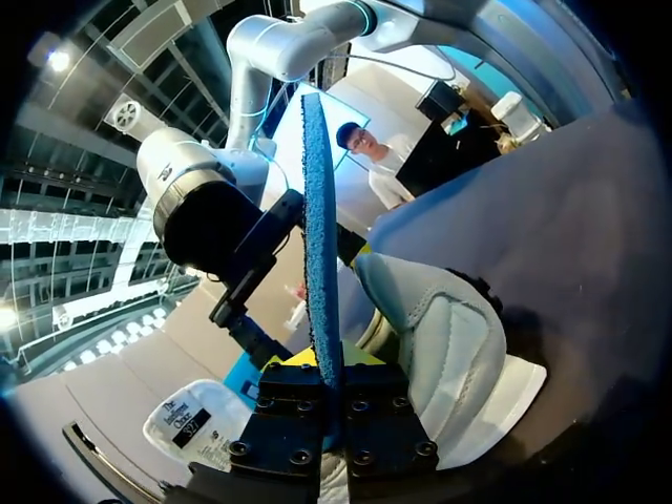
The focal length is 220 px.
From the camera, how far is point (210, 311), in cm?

Close to 229.4 cm.

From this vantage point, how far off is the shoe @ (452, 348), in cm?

Estimated at 7.7 cm.

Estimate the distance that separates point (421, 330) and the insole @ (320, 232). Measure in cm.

They're about 5.5 cm apart.

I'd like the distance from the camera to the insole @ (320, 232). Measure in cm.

It's about 6.9 cm away.

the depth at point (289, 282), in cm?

232.7 cm or so.

